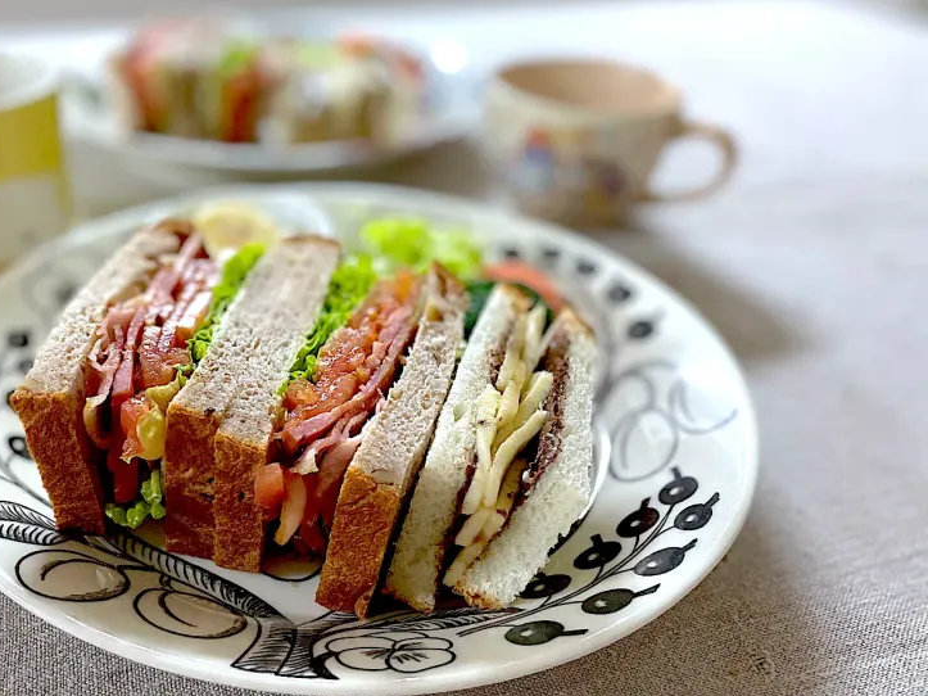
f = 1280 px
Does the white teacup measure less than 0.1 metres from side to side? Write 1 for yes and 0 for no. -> 1
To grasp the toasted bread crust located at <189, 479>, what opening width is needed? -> 0.015 metres
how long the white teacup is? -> 0.114 metres
